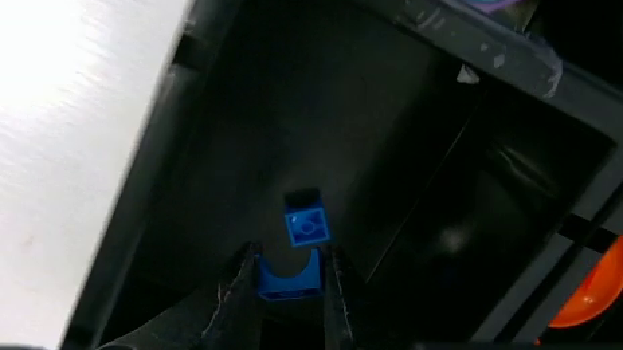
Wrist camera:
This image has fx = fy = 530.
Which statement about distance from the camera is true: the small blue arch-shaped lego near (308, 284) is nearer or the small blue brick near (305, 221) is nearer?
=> The small blue arch-shaped lego is nearer
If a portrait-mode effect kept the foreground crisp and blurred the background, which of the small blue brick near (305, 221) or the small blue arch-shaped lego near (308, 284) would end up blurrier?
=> The small blue brick
